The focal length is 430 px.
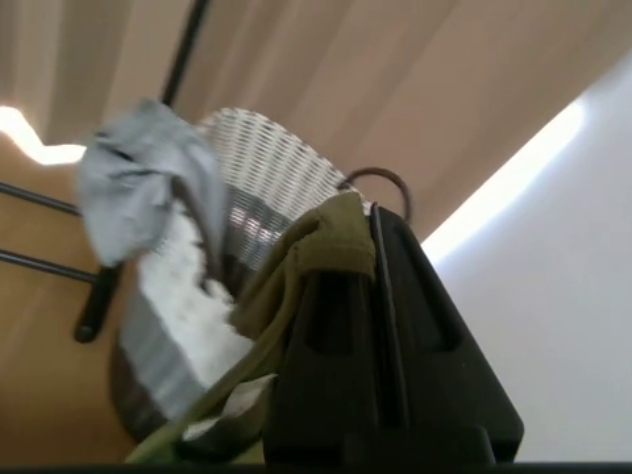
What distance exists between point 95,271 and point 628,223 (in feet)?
3.309

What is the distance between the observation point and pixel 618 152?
779mm

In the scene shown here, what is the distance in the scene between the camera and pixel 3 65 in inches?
34.83

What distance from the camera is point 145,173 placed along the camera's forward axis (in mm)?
460

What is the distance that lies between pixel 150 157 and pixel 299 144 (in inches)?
13.36

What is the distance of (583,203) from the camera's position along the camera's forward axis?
2.662 ft

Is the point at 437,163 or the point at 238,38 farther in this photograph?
the point at 437,163

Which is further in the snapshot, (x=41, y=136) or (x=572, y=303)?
(x=41, y=136)

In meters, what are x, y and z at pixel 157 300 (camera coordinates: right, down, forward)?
(-0.195, 0.079, 0.536)

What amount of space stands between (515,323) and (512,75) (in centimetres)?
53.9

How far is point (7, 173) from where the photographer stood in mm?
898

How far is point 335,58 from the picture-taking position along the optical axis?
883mm

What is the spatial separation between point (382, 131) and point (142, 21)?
546 mm

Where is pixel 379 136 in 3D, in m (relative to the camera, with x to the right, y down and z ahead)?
(0.155, -0.240, 1.016)

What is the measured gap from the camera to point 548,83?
0.931 m

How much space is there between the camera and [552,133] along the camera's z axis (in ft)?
2.995

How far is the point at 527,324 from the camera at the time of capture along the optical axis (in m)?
0.846

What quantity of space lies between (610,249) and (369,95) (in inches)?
22.34

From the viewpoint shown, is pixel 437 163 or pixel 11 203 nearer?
pixel 11 203

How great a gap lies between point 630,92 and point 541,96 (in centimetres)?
19.1

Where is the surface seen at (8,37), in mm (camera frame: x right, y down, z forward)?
(-598, -389, 848)
